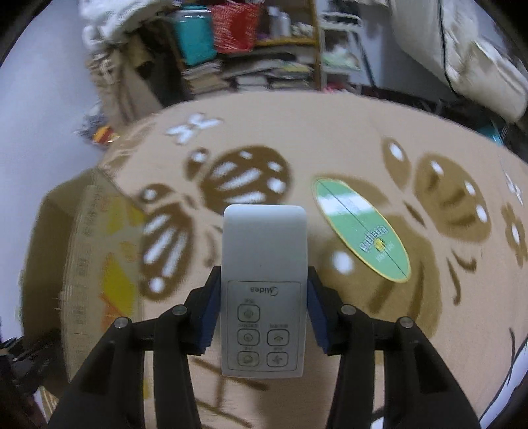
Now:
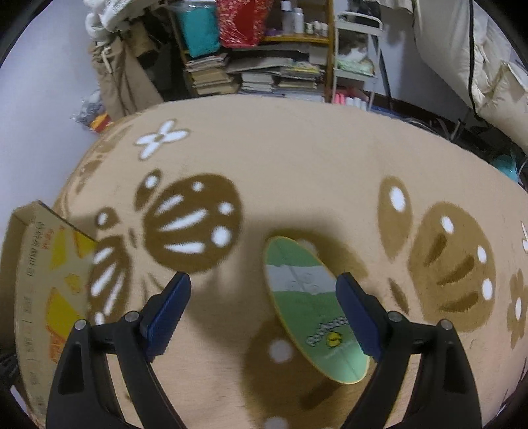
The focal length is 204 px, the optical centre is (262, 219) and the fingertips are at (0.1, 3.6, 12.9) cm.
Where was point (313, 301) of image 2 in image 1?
[357, 217]
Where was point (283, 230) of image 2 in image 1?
[323, 175]
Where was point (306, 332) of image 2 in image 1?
[358, 241]
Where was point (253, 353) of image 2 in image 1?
[322, 268]
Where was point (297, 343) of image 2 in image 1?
[354, 250]
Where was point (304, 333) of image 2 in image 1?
[357, 242]
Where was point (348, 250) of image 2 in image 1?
[370, 185]
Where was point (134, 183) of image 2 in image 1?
[179, 161]
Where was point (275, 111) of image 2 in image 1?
[291, 101]
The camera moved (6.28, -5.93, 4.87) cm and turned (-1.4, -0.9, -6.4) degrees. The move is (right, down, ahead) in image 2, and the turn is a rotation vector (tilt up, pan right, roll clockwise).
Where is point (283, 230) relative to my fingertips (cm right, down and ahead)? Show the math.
Same point in image 1: (323, 175)
Lens distortion: small
Without the rotation = (323, 175) rotated by (1.4, 0.9, 6.4) degrees = (332, 177)
Disparity in y = 177 − 230 = -53 px
Pixels from centre = 177 − 219 = -42 px
Depth = (focal length × move down − pixels from centre × move ahead) / disparity = (204 × (-5.93) − (-42) × 4.87) / (-53) = (-1209.72 − (-204.54)) / (-53) = -1005.18 / (-53) = 19.0 cm
Right of the camera = (x − centre x) × depth / focal length = (283 − 262) × 19.0 / 204 = 2.0 cm
Down from the camera = (y − centre y) × depth / focal length = (230 − 219) × 19.0 / 204 = 1.0 cm
Offset = (right, down, depth) − fingertips = (2.0, 1.0, 19.0) − (0.1, 3.6, 12.9) = (1.9, -2.6, 6.1) cm
Between the fingers? no
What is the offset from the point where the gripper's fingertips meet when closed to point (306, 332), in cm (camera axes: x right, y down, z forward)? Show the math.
Same point in image 1: (358, 241)
Lens distortion: too large to triangulate
Depth ≈ 13.8 cm
Right of the camera ≈ 3.4 cm
Down from the camera ≈ 8.8 cm
Offset = (right, down, depth) − fingertips = (3.4, 8.8, 13.8) − (0.1, 3.6, 12.9) = (3.3, 5.2, 0.9) cm
Between the fingers? no
